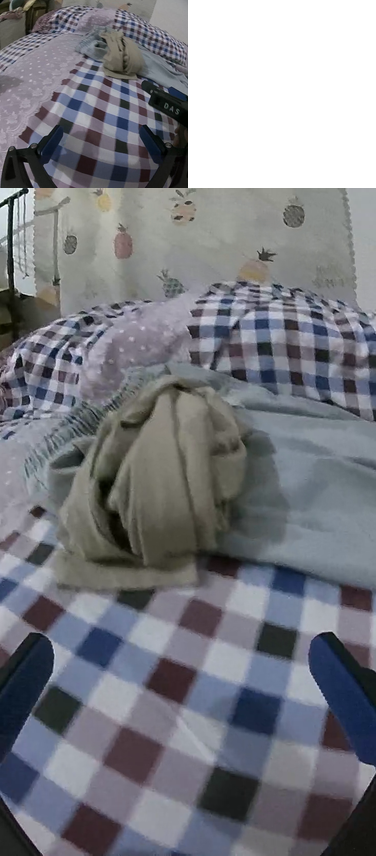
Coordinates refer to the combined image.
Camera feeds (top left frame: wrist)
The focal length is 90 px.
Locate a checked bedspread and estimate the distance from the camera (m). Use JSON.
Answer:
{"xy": [102, 115], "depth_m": 0.167}

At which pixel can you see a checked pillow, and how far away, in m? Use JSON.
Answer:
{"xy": [147, 32], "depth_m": 0.439}

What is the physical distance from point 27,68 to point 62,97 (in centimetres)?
18.6

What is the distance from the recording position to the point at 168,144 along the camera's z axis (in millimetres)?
53

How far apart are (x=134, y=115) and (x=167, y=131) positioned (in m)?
0.106

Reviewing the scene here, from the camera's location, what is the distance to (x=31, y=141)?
3.94 inches

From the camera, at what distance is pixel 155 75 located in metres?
0.294

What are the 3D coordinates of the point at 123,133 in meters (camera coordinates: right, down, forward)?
(0.053, 0.070, 0.150)

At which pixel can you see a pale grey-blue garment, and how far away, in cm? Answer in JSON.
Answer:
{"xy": [162, 68], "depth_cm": 32.1}

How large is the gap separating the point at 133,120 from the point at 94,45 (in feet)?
0.866

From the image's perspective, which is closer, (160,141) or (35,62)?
(160,141)

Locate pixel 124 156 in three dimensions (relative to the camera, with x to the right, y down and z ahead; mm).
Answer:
(47, 98, 116)

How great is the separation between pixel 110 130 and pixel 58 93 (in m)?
0.125

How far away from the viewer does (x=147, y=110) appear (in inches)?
7.74

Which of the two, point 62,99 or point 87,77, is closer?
point 62,99

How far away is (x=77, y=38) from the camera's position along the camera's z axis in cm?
43.4

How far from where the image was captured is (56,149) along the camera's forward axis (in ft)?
0.341

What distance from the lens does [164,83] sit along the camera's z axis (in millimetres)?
278

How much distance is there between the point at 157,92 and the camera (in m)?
0.095

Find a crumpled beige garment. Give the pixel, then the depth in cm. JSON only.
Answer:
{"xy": [123, 58], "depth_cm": 24.1}

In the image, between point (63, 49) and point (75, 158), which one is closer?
point (75, 158)
